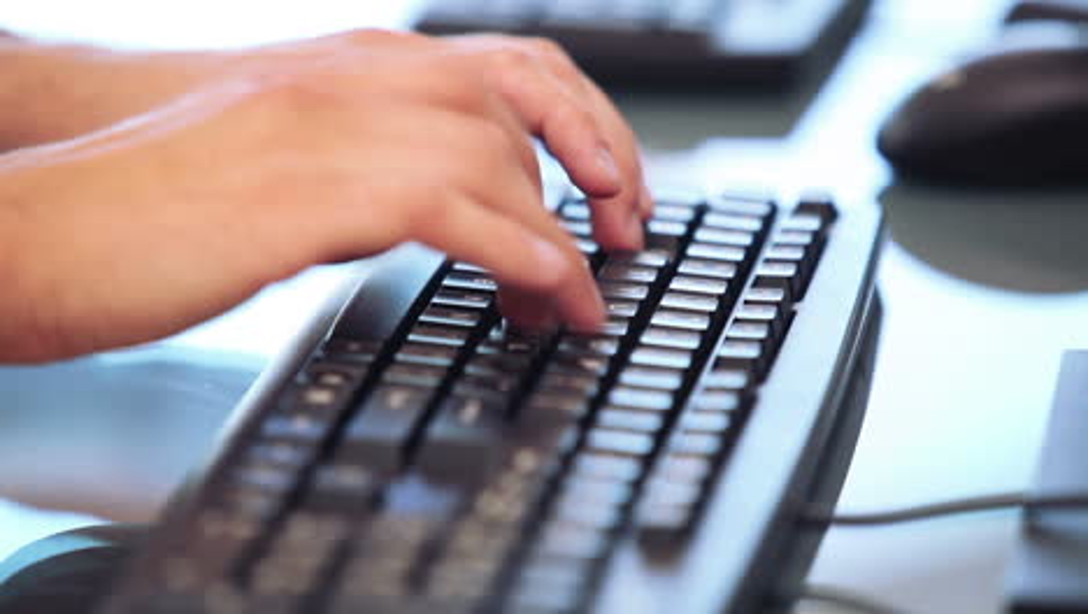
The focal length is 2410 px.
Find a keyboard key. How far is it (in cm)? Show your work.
Location: (463, 438)
Endpoints: (433, 477), (494, 396)
Apparent span = √((494 − 433)² + (477 − 396)²) = 101 px
True span ≈ 2.6 cm
Depth = focal length × true span / apparent span = 2410 × 2.6 / 101 = 62.0 cm
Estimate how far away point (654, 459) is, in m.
0.62
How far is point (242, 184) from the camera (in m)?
0.67
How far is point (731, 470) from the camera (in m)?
0.61
